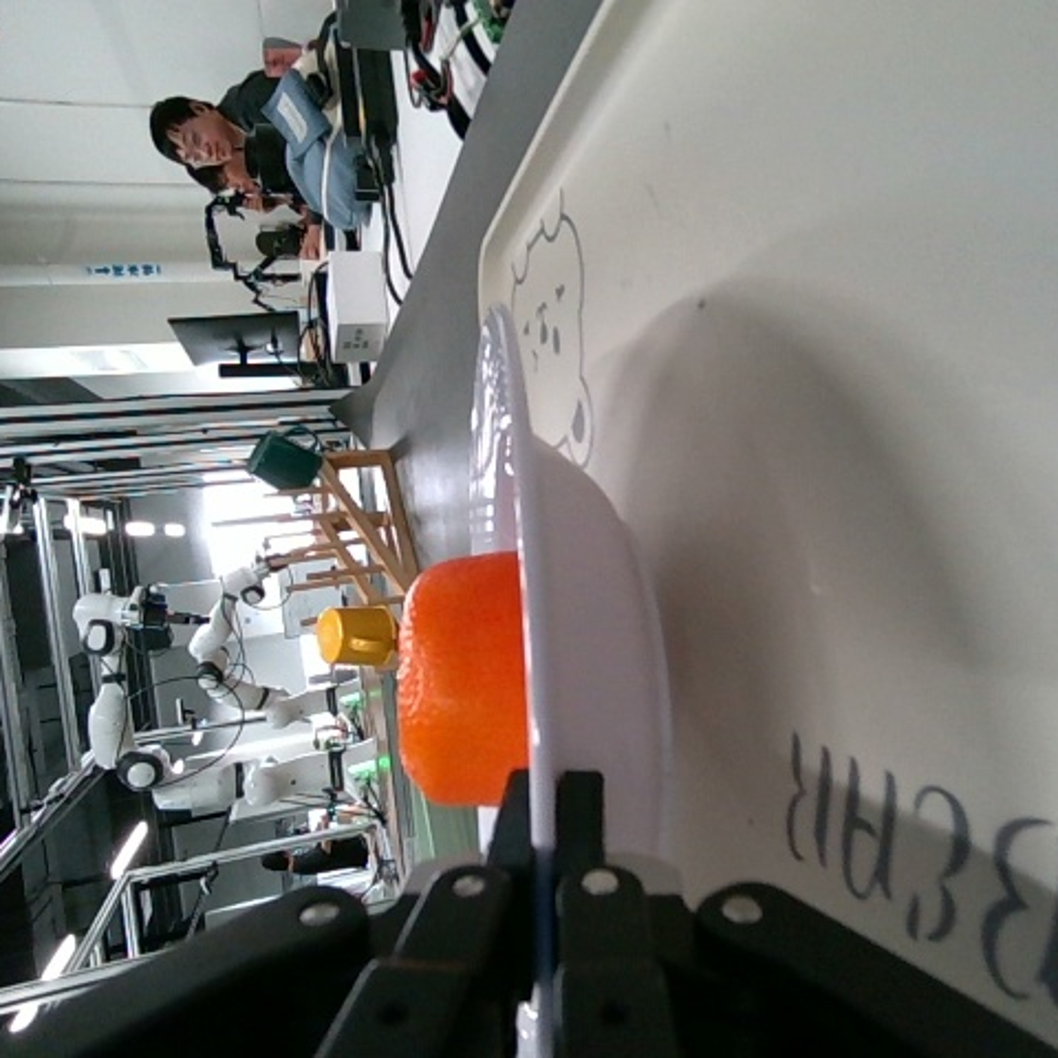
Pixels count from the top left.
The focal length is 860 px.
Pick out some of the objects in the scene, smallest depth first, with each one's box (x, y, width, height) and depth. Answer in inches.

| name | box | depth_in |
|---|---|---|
| orange fruit | [397, 553, 132, 254] | 7.7 |
| yellow mug | [315, 606, 84, 62] | 37.7 |
| green container | [247, 428, 75, 61] | 42.9 |

